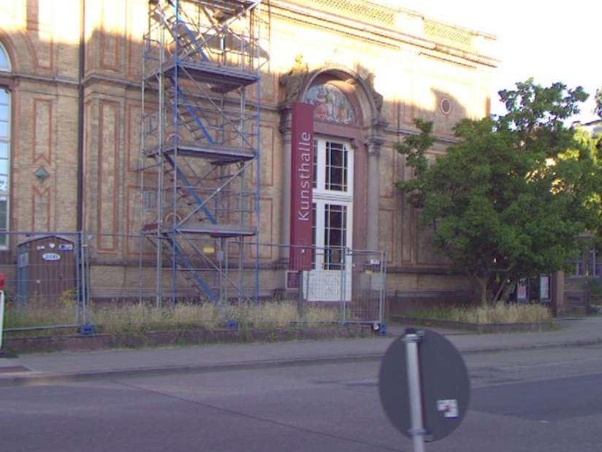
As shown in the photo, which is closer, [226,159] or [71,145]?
[71,145]

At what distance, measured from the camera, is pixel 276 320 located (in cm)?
1731

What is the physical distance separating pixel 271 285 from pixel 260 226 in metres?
1.78

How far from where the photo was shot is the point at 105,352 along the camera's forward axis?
12.9 m

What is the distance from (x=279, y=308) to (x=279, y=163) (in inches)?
237

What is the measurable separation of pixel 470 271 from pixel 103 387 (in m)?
16.8

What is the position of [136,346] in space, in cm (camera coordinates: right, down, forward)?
(-325, 228, 1388)

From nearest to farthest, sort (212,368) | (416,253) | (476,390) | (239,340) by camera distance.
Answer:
(476,390), (212,368), (239,340), (416,253)

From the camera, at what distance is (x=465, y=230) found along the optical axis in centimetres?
2395

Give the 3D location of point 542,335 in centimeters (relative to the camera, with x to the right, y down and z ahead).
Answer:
(657, 289, 2010)

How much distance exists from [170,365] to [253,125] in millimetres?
11466

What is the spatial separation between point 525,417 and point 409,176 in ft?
55.0

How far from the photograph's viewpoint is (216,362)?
1282cm

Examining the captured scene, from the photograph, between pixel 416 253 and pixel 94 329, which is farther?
pixel 416 253

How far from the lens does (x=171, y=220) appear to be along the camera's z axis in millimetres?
17924

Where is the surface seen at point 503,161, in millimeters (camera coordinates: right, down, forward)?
(6249, -1909, 23184)

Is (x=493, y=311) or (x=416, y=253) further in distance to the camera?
(x=416, y=253)

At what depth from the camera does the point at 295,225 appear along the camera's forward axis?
18.8 meters

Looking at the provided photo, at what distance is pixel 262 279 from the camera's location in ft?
73.1

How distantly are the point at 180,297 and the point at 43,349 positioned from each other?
7.15 metres

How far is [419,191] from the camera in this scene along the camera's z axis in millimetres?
24761

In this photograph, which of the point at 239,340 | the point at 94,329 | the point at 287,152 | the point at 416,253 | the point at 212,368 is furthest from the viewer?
the point at 416,253

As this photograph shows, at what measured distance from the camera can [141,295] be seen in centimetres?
1745
